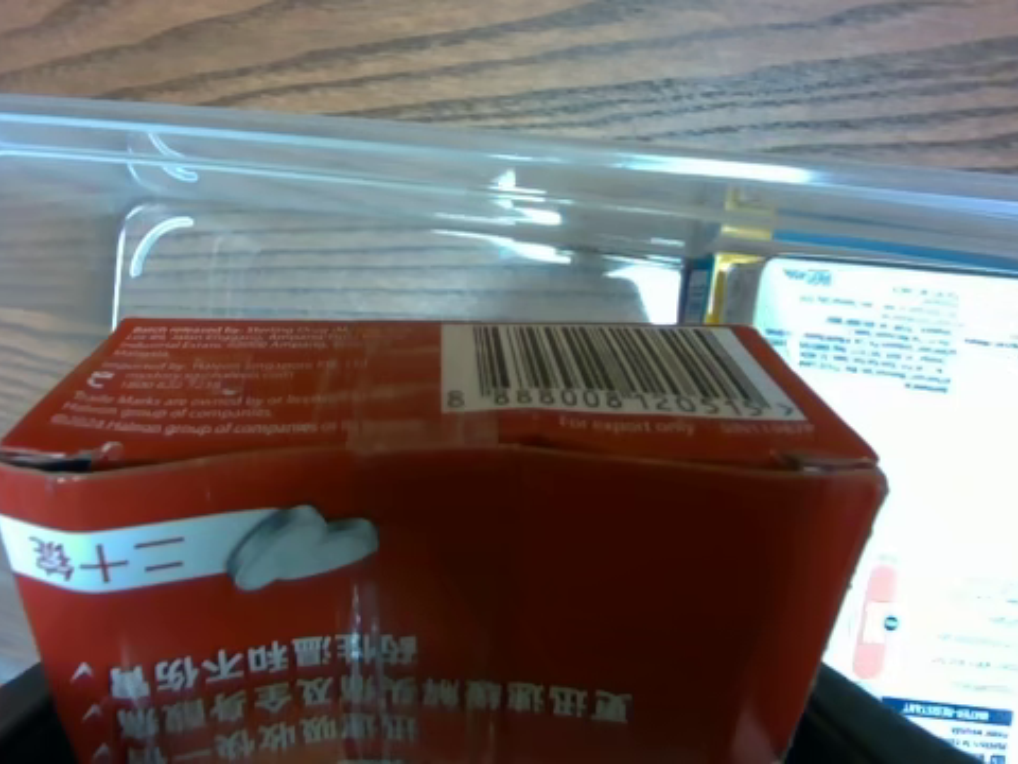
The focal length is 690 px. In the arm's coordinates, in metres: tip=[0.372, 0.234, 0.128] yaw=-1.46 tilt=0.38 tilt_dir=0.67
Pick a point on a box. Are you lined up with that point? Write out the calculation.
Box: at (395, 542)
Spot straight below the gripper: (511, 439)
Error right in the image ≈ 0.006 m, ignoring height (the point only appears left of the landing spot because of the viewpoint)
Error up in the image ≈ 0.026 m, ignoring height (the point only appears below the landing spot because of the viewpoint)
Image right, in the arm's axes = (cos(yaw), sin(yaw)) = (cos(-1.46), sin(-1.46)) = (0.111, -0.994)
Image up, in the arm's axes = (-sin(yaw), cos(yaw)) = (0.994, 0.111)
Move = error right * image right + error up * image up = 0.006 * (0.111, -0.994) + 0.026 * (0.994, 0.111) = (0.027, -0.003) m
New position = tip + move = (0.372, 0.234) + (0.027, -0.003) = (0.399, 0.231) m
Length of the move = sqrt(0.027^2 + (-0.003)^2) = 0.027 m
Lined up (within 0.02 m)? 0.027 >= 0.02, so no
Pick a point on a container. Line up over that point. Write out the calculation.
Container: at (121, 211)
Spot straight below the gripper: (511, 439)
Error right in the image ≈ -0.145 m
Error up in the image ≈ 0.078 m
Image right, in the arm's axes = (cos(yaw), sin(yaw)) = (cos(-1.46), sin(-1.46)) = (0.111, -0.994)
Image up, in the arm's axes = (-sin(yaw), cos(yaw)) = (0.994, 0.111)
Move = error right * image right + error up * image up = -0.145 * (0.111, -0.994) + 0.078 * (0.994, 0.111) = (0.061, 0.153) m
New position = tip + move = (0.372, 0.234) + (0.061, 0.153) = (0.433, 0.387) m
Length of the move = sqrt(0.061^2 + 0.153^2) = 0.165 m
Lined up to begin with (within 0.02 m)? 0.165 >= 0.02, so no
